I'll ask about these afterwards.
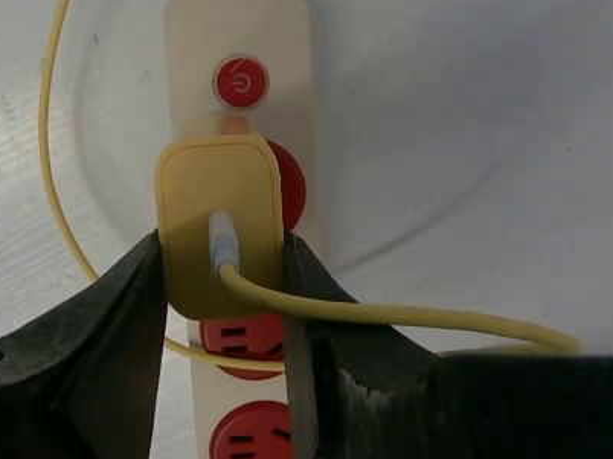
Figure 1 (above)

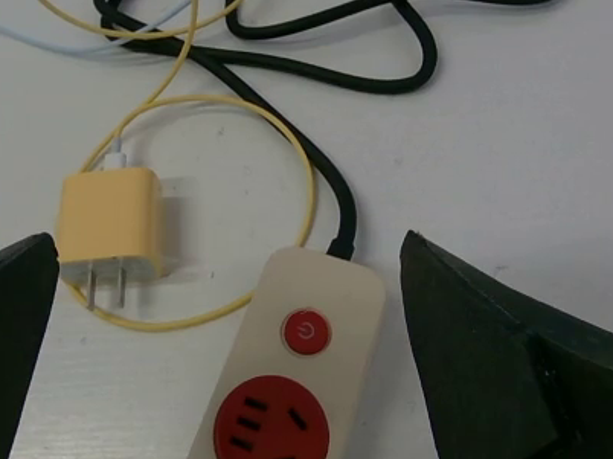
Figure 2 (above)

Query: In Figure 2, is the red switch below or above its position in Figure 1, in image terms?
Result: Below.
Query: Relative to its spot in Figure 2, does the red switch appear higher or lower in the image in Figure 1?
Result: Higher.
